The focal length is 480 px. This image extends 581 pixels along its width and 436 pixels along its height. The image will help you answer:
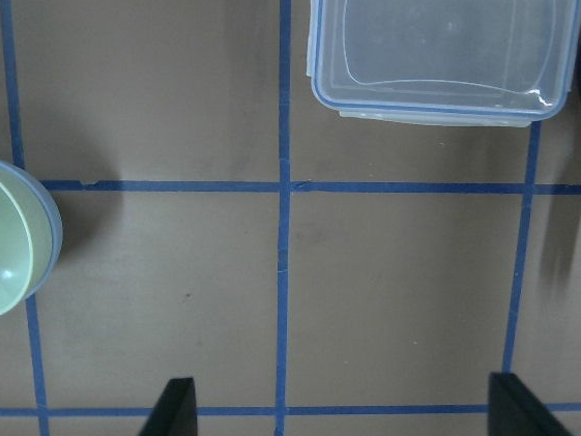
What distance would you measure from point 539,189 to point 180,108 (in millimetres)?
351

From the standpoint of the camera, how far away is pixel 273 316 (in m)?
0.486

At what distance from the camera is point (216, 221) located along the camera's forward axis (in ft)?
1.528

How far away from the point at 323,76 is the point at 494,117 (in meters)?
0.138

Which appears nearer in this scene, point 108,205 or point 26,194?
point 26,194

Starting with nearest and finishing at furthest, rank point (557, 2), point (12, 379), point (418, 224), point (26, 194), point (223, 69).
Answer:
point (557, 2)
point (26, 194)
point (223, 69)
point (418, 224)
point (12, 379)

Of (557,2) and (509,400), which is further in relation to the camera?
(557,2)

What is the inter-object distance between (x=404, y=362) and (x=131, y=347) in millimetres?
280

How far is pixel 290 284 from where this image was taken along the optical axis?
1.573ft

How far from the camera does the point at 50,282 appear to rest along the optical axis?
1.567ft

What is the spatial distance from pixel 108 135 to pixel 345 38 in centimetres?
23.4

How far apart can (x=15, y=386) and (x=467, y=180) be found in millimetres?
499

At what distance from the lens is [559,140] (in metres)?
0.453

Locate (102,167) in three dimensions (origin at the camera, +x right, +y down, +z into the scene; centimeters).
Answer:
(-17.6, -4.7, 45.4)

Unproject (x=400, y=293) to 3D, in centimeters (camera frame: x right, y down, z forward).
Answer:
(11.0, 7.6, 48.2)

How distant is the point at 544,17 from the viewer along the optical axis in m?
0.361

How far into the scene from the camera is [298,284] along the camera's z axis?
1.573 feet

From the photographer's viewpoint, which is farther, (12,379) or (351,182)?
(12,379)

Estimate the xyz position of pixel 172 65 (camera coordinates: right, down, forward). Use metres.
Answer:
(-0.106, -0.137, 0.435)

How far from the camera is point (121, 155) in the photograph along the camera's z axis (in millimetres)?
452

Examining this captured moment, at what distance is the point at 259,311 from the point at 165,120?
205mm

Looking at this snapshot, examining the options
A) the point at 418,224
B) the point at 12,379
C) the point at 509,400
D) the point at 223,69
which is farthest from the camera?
the point at 12,379

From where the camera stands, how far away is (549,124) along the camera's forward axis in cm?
45.0
